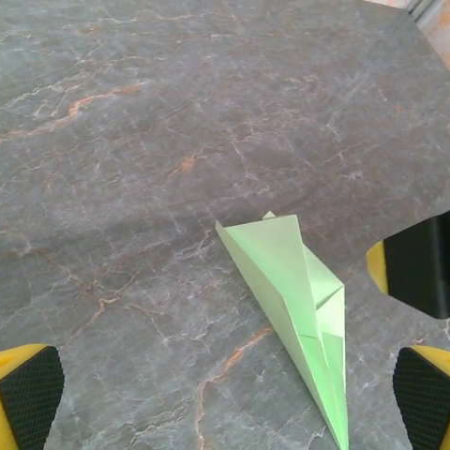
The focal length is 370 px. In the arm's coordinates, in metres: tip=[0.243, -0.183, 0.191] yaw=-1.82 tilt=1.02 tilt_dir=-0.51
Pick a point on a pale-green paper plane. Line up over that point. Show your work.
Pale-green paper plane: pixel (298, 309)
Where the gripper would land: (124, 407)
Gap right in the picture ≈ 0.126 m
Gap up in the picture ≈ 0.073 m
Picture right, in the arm's axes = (cos(yaw), sin(yaw)) = (cos(-1.82), sin(-1.82)) = (-0.247, -0.969)
Picture up, in the arm's axes = (-sin(yaw), cos(yaw)) = (0.969, -0.247)
Move = gap right * picture right + gap up * picture up = 0.126 * (-0.247, -0.969) + 0.073 * (0.969, -0.247) = (0.040, -0.140) m
Target = tip + move = (0.243, -0.183) + (0.040, -0.140) = (0.283, -0.323) m
Distance to move = sqrt(0.040^2 + (-0.140)^2) = 0.146 m
Lined up already (within 0.02 m)? 0.146 >= 0.02, so no
